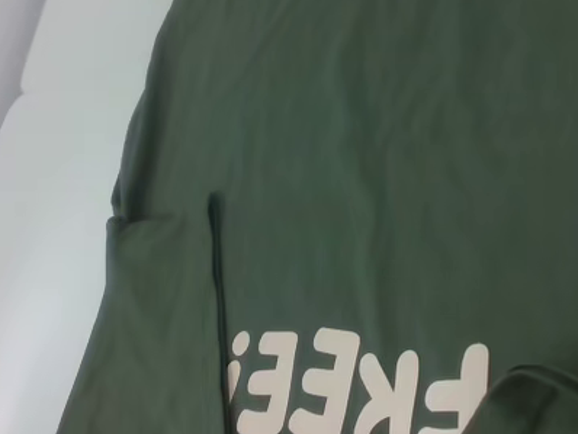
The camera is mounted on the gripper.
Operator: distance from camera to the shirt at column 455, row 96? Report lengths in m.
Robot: It's 0.412 m away.
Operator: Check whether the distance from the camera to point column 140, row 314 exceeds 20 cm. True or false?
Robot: true
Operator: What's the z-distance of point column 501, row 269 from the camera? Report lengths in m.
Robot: Around 0.356 m.
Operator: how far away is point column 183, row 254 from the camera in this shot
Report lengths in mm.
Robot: Its depth is about 535 mm.
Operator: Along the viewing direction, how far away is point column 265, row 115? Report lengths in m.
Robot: Maybe 0.527 m.
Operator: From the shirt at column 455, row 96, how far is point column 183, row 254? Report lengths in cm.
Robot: roughly 20.4 cm
